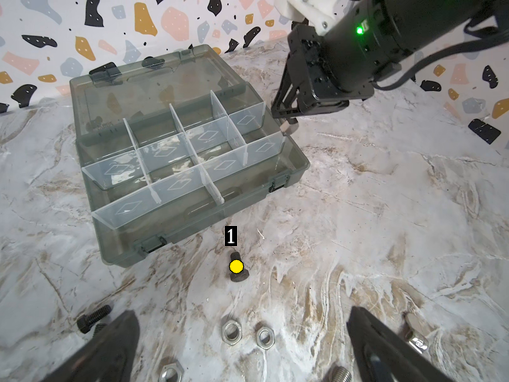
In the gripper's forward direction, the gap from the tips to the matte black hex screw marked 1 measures 15.3 centimetres.
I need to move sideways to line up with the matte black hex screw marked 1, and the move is 1.1 centimetres left.
